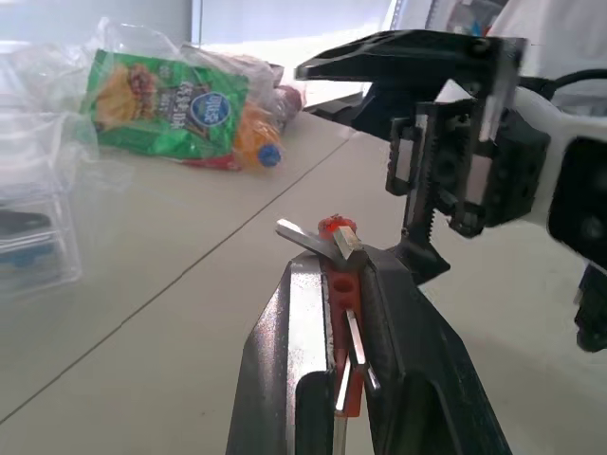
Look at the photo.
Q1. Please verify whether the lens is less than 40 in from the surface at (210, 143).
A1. Yep.

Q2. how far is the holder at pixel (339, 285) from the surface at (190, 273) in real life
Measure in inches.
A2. ~10.8 in.

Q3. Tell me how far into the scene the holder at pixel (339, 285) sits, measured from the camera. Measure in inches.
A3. ~3.3 in.

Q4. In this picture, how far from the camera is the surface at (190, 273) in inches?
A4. ~13.2 in.

